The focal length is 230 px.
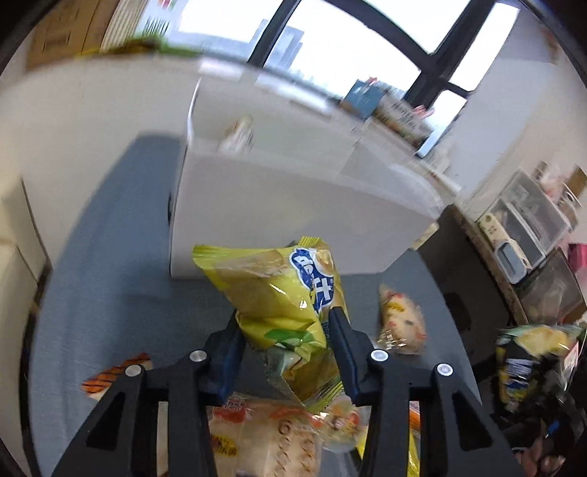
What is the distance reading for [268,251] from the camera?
4.08 inches

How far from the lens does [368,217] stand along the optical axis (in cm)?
19.9

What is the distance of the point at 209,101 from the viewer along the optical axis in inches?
9.68

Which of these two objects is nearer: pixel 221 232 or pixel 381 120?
pixel 221 232

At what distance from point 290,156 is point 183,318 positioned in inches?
11.45

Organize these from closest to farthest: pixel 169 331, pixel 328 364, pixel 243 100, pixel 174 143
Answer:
1. pixel 328 364
2. pixel 169 331
3. pixel 243 100
4. pixel 174 143

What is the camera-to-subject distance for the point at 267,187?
0.457 feet

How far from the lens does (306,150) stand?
354 millimetres

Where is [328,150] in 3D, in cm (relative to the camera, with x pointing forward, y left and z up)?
(36.9, -6.0, 15.1)

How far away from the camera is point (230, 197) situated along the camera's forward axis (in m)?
0.137

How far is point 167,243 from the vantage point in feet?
0.618

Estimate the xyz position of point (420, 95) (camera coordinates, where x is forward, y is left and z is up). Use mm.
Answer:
(818, -617, 712)

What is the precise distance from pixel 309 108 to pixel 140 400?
1.422ft

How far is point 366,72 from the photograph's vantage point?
0.777 m

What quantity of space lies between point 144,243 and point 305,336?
16.9 centimetres

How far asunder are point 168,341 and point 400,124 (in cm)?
91.5

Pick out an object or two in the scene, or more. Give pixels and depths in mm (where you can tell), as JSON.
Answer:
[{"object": "striped orange wrapper", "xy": [116, 373]}, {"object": "blue desk", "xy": [109, 264], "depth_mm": 144}, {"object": "large wrapped bun", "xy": [268, 438], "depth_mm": 89}, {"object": "yellow chip bag", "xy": [282, 293], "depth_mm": 93}, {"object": "small clear cup", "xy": [341, 419]}, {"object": "white box", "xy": [293, 220], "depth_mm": 171}]

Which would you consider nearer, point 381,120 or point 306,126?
point 306,126
